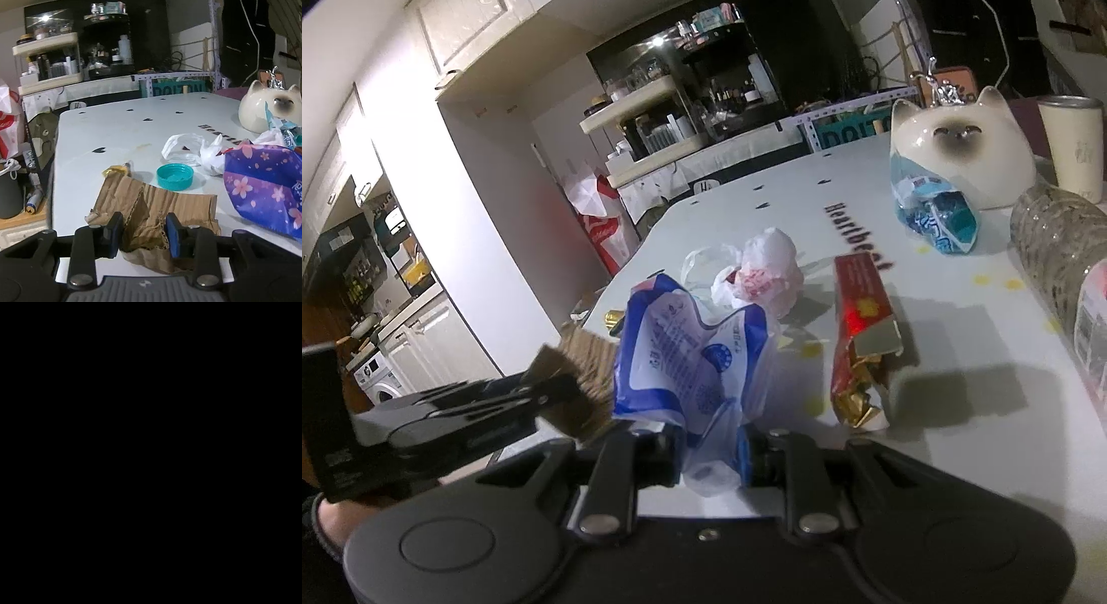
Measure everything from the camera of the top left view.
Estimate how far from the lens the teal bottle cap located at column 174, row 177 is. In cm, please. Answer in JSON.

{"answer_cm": 29}

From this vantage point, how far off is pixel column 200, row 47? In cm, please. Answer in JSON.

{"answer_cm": 112}

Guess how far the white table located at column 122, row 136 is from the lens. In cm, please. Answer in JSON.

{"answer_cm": 48}

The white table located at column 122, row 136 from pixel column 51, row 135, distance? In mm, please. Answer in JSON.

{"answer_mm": 665}

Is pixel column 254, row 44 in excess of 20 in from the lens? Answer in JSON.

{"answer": true}

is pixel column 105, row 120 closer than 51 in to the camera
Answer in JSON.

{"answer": true}

